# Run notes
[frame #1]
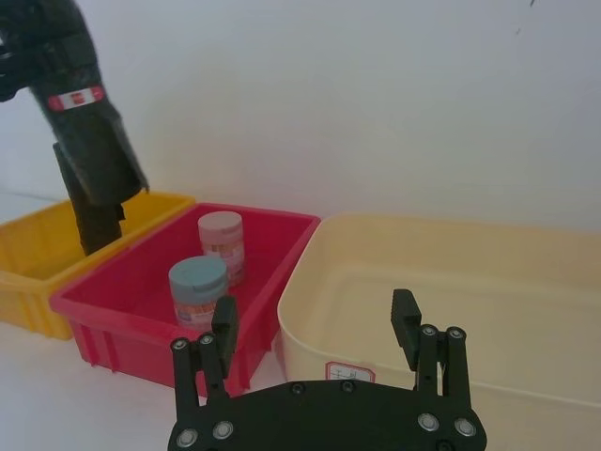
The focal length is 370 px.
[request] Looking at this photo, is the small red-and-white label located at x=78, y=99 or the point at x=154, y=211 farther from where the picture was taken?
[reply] The point at x=154, y=211
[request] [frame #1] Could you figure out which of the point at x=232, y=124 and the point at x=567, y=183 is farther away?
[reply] The point at x=232, y=124
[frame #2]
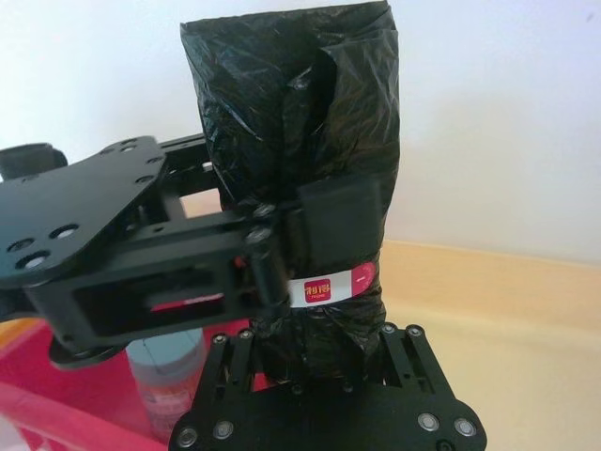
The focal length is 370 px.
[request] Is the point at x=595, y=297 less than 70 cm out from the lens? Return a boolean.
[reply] True
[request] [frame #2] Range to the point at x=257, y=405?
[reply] Approx. 10.9 cm
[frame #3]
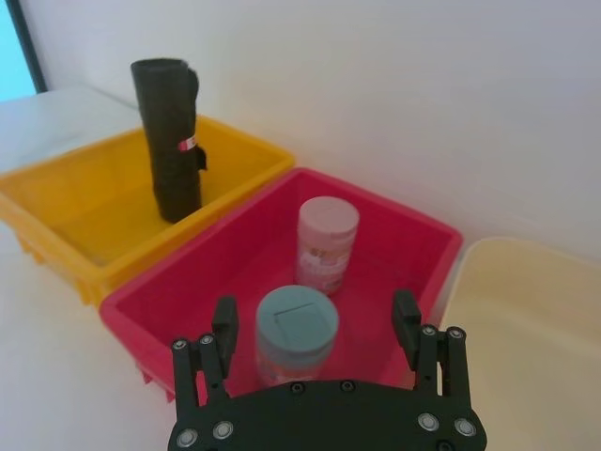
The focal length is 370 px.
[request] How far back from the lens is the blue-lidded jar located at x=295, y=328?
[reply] Approx. 21.5 cm
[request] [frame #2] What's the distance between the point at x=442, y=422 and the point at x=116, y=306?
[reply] Approx. 8.8 cm
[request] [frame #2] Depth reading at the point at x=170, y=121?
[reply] Approx. 45.0 cm
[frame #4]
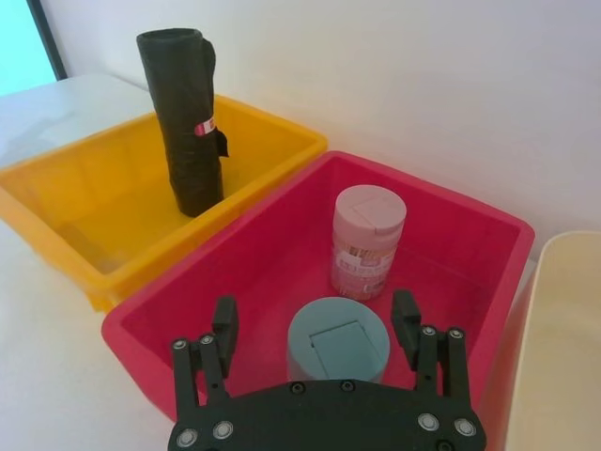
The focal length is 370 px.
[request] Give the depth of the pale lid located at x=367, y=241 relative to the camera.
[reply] Approx. 24.8 cm
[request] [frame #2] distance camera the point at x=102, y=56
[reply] Approx. 43.4 cm
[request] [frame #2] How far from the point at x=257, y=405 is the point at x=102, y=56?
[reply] Approx. 46.8 cm
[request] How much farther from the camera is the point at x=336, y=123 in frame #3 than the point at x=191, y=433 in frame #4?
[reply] 31.6 cm
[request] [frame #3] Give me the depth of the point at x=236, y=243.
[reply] Approx. 33.0 cm
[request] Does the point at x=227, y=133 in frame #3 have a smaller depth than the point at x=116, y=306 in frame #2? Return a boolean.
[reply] False
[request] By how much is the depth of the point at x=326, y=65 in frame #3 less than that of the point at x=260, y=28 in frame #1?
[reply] 5.9 cm
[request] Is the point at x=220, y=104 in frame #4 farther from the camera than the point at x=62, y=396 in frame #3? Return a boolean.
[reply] True
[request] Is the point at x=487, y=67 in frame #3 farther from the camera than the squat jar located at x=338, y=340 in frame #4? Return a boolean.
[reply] True
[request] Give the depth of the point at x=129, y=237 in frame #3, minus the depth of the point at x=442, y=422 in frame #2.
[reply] 28.2 cm
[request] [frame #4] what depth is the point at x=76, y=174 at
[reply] Approx. 33.7 cm
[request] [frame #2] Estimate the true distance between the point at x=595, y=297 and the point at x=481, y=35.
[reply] Approx. 25.9 cm
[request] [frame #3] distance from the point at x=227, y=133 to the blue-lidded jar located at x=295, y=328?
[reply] Approx. 29.1 cm
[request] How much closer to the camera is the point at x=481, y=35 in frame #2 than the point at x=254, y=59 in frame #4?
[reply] 11.4 cm
